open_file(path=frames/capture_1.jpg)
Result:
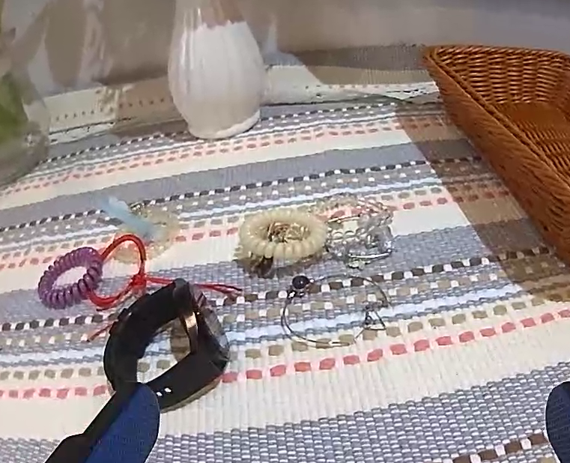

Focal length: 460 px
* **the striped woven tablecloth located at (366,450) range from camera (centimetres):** 19
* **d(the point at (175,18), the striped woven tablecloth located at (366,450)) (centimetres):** 38
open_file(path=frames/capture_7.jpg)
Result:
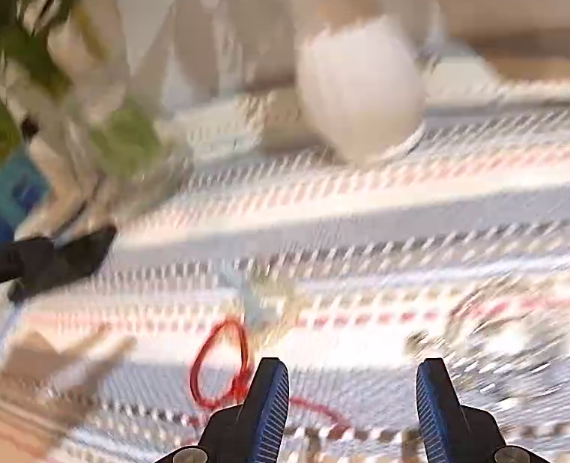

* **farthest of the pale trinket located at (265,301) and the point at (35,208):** point at (35,208)
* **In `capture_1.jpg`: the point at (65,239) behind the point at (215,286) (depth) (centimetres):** 7
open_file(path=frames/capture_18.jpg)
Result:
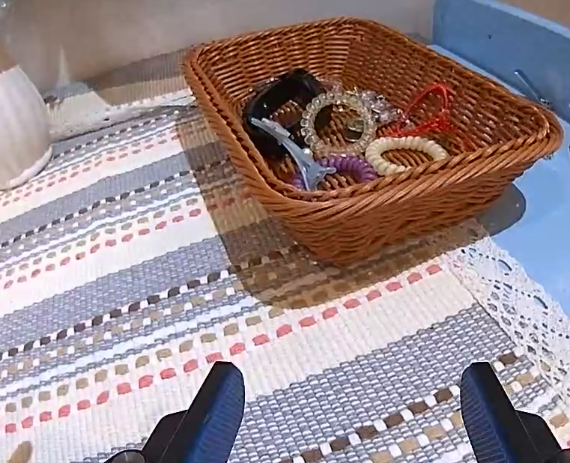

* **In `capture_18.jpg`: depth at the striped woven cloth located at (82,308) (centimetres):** 27
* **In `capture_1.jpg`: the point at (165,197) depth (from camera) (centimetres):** 38
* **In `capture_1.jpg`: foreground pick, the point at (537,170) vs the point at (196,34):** point at (537,170)
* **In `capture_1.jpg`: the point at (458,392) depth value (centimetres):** 21
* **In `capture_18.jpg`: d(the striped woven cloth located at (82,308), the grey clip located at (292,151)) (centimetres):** 17
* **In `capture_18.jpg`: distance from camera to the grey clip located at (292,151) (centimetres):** 29
